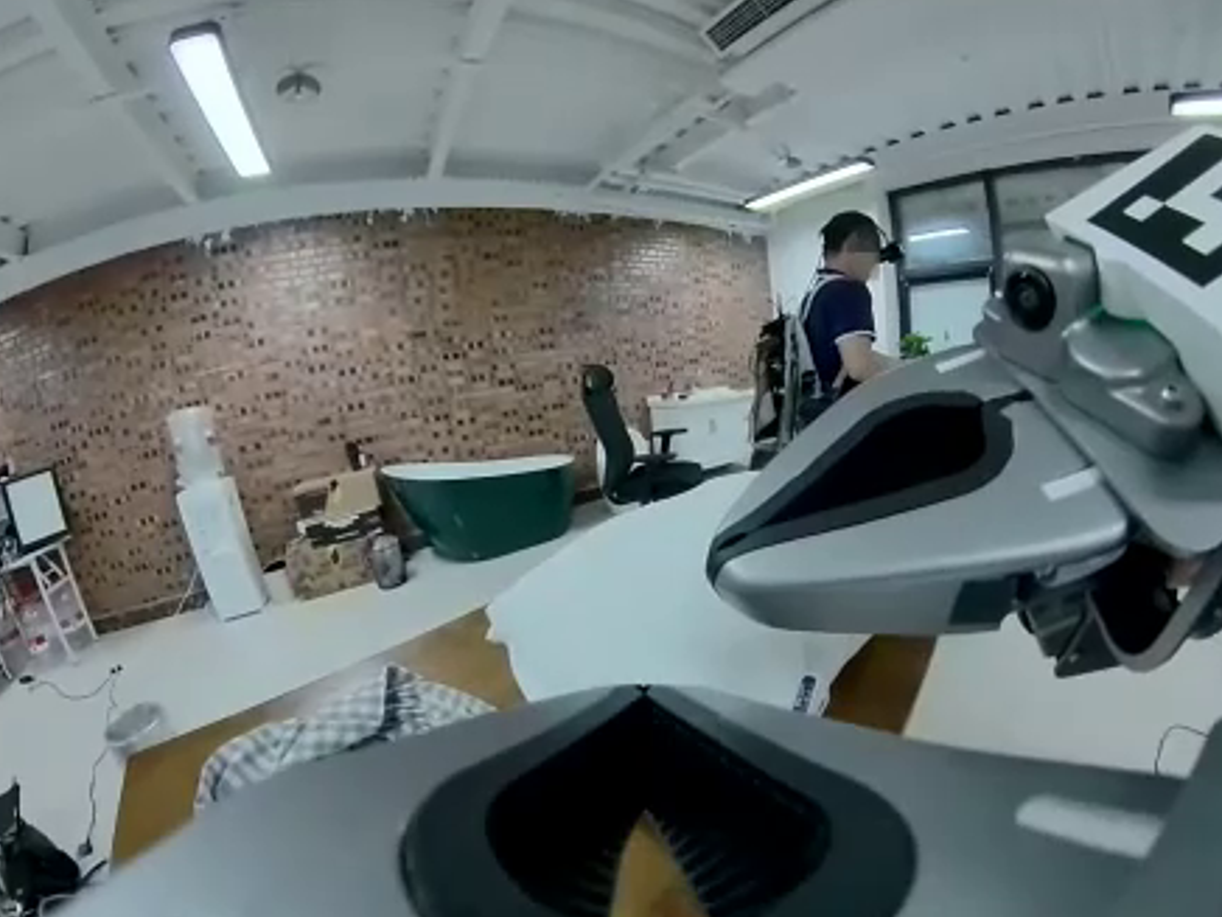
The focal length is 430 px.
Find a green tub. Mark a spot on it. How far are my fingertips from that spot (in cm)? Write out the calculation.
Where the fingertips would meet: pixel (671, 681), depth ≈ 11.0 cm
Green tub: pixel (477, 503), depth ≈ 255.2 cm
Forward = object depth - fingertip depth = 255.2 - 11.0 = 244.2 cm
Right of the fingertips ≈ -102.8 cm
Down from the fingertips ≈ 5.8 cm
Straight-line distance = sqrt(forward^2 + right^2 + down^2) = sqrt(244.2^2 + (-102.8)^2 + 5.8^2) = 265.0 cm
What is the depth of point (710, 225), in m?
4.150
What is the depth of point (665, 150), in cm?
313.3
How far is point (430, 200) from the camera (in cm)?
259.8
